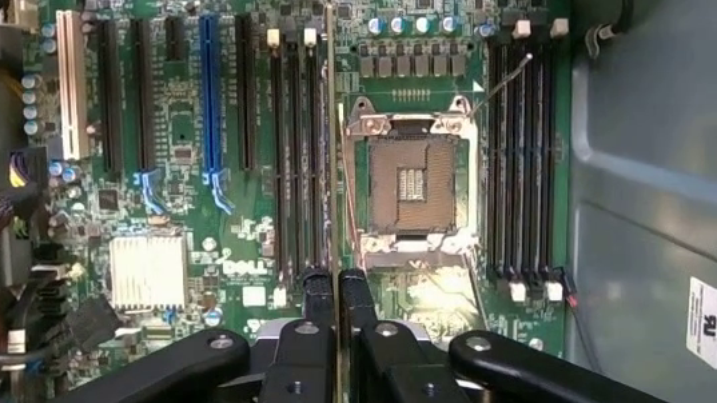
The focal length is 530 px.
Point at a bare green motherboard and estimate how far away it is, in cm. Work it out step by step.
Pixel: (415, 31)
Edges: (51, 159), (568, 129)
Size in the image = sqrt((568 - 51)^2 + (159 - 129)^2) = 518 px
True size ≈ 30.5 cm
Depth = focal length * true size / size in the image = 530 * 30.5 / 518 = 31.2 cm
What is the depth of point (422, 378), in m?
0.086
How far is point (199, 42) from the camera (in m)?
0.306
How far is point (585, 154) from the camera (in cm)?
28.8
